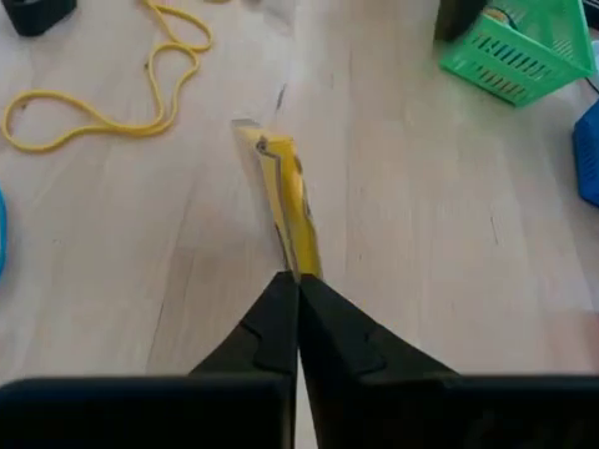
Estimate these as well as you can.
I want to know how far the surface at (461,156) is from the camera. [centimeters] ~31.8 centimeters
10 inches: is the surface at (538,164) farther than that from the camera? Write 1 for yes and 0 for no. 1
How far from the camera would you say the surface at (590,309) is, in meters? ~0.294 meters
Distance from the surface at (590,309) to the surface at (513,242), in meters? ~0.067 meters
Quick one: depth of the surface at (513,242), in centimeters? ~29.6 centimeters
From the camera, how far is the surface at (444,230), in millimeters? ~277 millimeters
